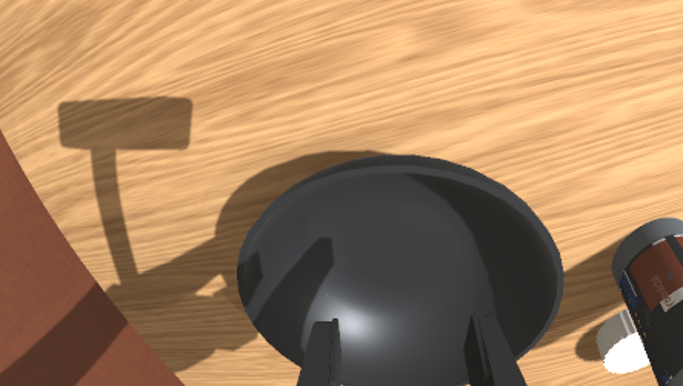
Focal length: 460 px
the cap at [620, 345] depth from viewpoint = 233 millimeters
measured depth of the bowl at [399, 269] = 237 millimeters
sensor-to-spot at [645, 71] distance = 163 millimeters
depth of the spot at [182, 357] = 328 millimeters
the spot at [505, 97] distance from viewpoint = 181 millimeters
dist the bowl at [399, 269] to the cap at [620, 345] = 150 millimeters
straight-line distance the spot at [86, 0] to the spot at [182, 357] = 263 millimeters
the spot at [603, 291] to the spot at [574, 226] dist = 59 millimeters
